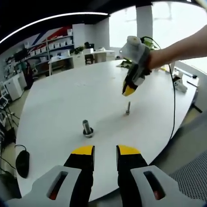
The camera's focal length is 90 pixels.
- Work out how far the steel threaded stud at column 87, row 128 is from the camera's viewpoint.
(a) 21 in
(b) 11 in
(c) 78 in
(d) 40 in
- b
- Determine the additional camera distance of the white round table at column 60, row 99 over the thin upright bolt at column 128, row 110.
(a) 3 in
(b) 6 in
- b
- Depth estimate for the point at column 138, row 110, please.
(a) 9 in
(b) 47 in
(c) 15 in
(d) 27 in
- c
- How much farther than the point at column 87, row 148 is the point at column 143, row 126 from the camera?
(a) 19 in
(b) 9 in
- b
- Range to the point at column 90, row 134?
(a) 5 in
(b) 12 in
(c) 25 in
- b
- Between the point at column 110, row 119 and the point at column 76, row 40, which is further from where the shot was taken?
(a) the point at column 110, row 119
(b) the point at column 76, row 40
- b
- What distance separates the point at column 117, row 108 from the camera?
(a) 16 in
(b) 11 in
(c) 7 in
- a
